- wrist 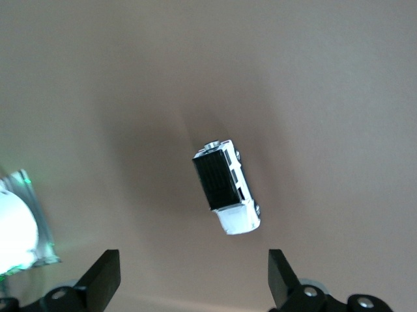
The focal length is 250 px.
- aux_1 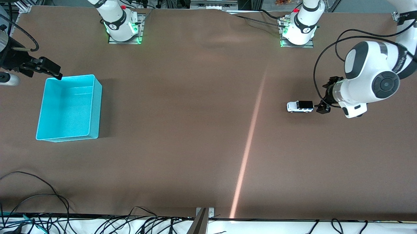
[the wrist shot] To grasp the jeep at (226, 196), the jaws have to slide right.
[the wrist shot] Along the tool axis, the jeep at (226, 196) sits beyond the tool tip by 144 mm.
